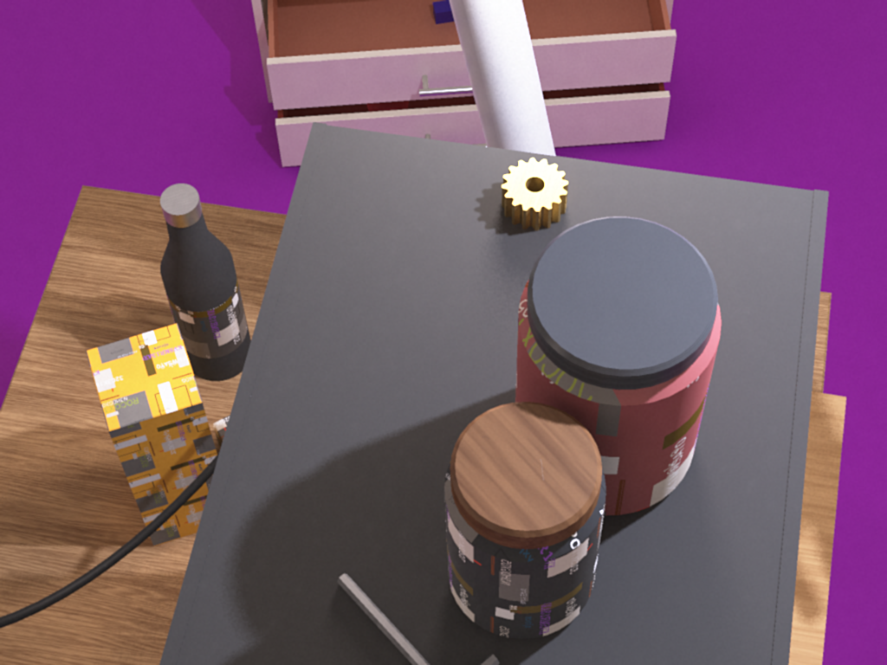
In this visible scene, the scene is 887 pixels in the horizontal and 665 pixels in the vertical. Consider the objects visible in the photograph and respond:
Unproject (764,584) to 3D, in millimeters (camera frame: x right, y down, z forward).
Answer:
(144, 113, 772)

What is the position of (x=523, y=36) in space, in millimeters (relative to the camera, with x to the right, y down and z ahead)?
(53, -196, 1141)

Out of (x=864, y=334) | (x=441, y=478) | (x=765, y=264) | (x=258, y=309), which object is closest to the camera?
(x=441, y=478)

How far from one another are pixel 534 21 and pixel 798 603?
1432mm

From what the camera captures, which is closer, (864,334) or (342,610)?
(342,610)

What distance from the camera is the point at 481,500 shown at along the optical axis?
26.66 inches

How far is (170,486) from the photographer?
4.439 feet

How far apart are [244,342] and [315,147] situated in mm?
603

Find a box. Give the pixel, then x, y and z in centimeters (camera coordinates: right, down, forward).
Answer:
[156,424], at (-21.2, 6.8, 127.0)

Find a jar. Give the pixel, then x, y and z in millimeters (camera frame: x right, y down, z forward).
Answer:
(623,348), at (72, 6, 687)

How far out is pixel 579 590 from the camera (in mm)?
734

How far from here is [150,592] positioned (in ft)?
4.616

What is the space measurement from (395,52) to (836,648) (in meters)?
1.027

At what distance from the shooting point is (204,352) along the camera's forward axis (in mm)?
1468

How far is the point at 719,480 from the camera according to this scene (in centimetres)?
80.0

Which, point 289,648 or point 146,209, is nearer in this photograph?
point 289,648

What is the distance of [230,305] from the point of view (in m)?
1.428

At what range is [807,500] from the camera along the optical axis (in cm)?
143.8

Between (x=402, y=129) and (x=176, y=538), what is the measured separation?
1.268 meters
